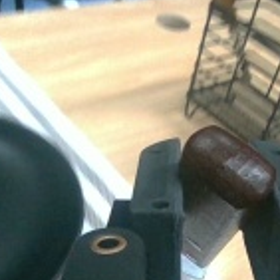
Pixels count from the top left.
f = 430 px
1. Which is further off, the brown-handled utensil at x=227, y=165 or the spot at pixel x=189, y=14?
The spot at pixel x=189, y=14.
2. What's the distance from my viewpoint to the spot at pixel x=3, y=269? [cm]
27.1 cm.
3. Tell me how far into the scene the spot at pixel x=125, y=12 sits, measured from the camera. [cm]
62.0 cm.
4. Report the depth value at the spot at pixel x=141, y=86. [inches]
18.8 in.
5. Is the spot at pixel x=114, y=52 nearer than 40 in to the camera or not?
Yes.
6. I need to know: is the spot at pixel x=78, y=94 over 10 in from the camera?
Yes.
